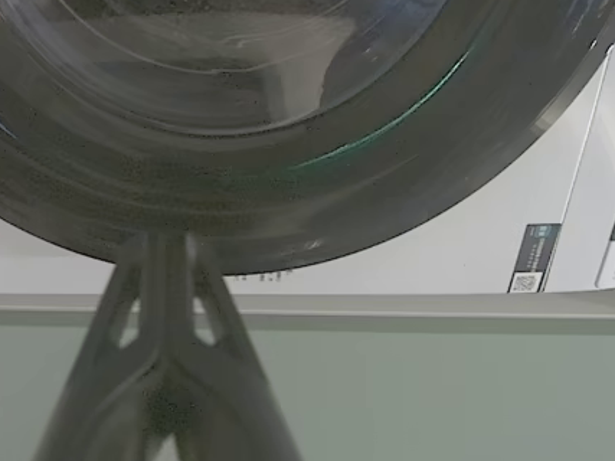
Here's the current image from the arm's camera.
**Is point column 262, row 5 less than 32 centimetres out from the lens? Return a boolean.**
False

**From where the camera is, is point column 29, row 395 the more distant one compared to point column 389, row 107? Return a boolean.**
True

**Who's closer to the camera, point column 319, row 427 or point column 61, row 94? Use a full sentence.**
Between point column 61, row 94 and point column 319, row 427, the nearer to the camera turns out to be point column 61, row 94.

**Range to point column 454, row 257? A rough figure will do. Use a full sentence.**
From the viewpoint of this photo, point column 454, row 257 is 54 centimetres away.

**Tell me how far into the scene point column 30, row 355 sits, measured from the camera. A rough figure will do. Use a full sentence.**
From where the picture was taken, point column 30, row 355 is about 60 centimetres away.

**Kindly provide the distance between point column 29, row 395 and point column 61, row 94. A rough figure will do. Use a full sentence.**
Measured point to point, point column 29, row 395 and point column 61, row 94 are 31 centimetres apart.

**What distance is there between point column 30, row 355 and point column 454, row 257? A rough figure will do. Use a full sentence.**
The 3D distance between point column 30, row 355 and point column 454, row 257 comes to 36 centimetres.

